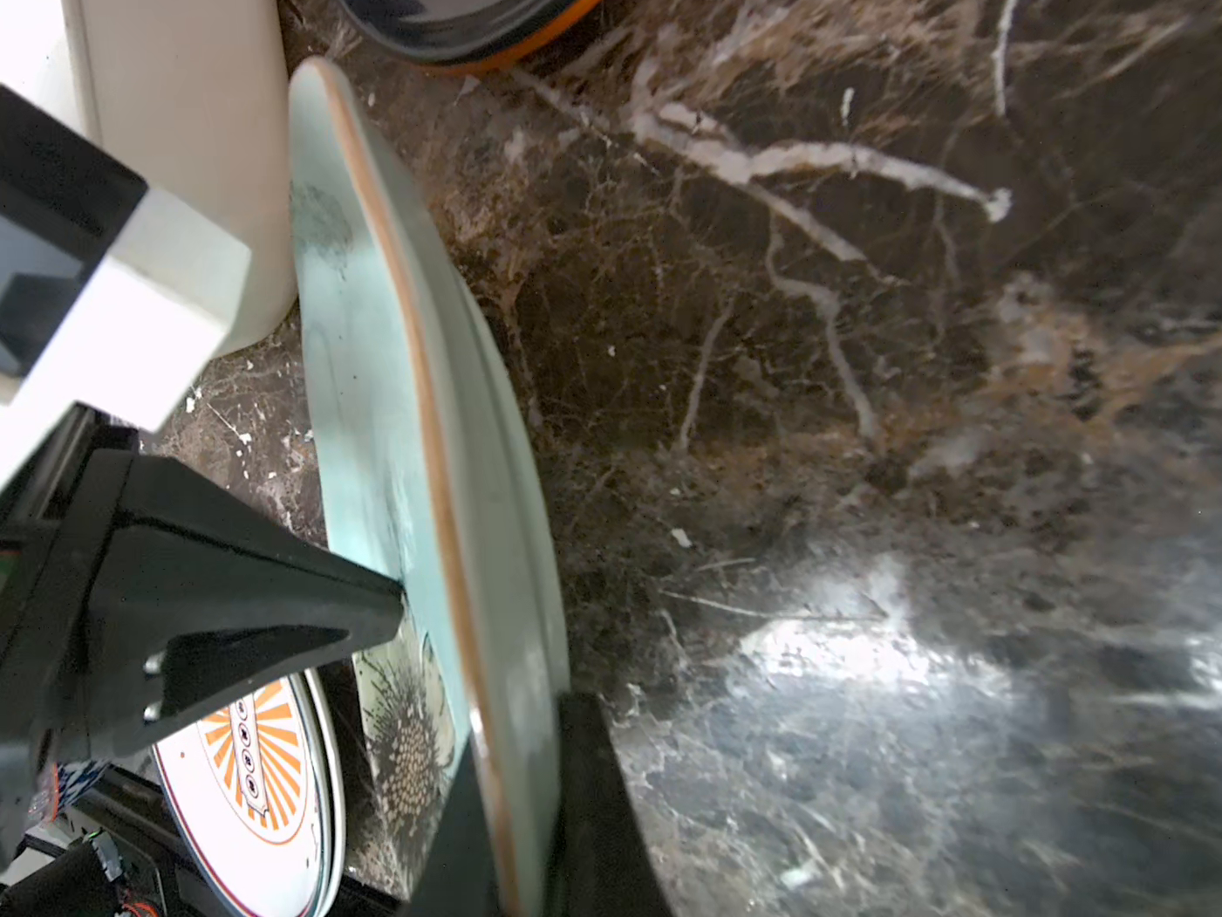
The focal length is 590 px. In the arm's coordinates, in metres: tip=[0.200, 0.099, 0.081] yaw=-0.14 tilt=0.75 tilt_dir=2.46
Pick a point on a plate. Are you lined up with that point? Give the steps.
Plate: at (243, 776)
Where the gripper would land if lowered vertically: (704, 581)
Gap right in the picture ≈ -0.227 m
Gap up in the picture ≈ -0.146 m
Picture right, in the arm's axes = (cos(yaw), sin(yaw)) = (cos(-0.14), sin(-0.14)) = (0.990, -0.140)
Picture up, in the arm's axes = (-sin(yaw), cos(yaw)) = (0.140, 0.990)
Move = gap right · picture right + gap up · picture up = -0.227 · (0.990, -0.140) + (-0.146) · (0.140, 0.990) = (-0.245, -0.113) m
Goal = tip + move = (0.200, 0.099) + (-0.245, -0.113) = (-0.045, -0.014) m
Length of the move = √((-0.245)² + (-0.113)²) = 0.270 m
Lined up (within 0.02 m)? 0.270 ≥ 0.02, so no
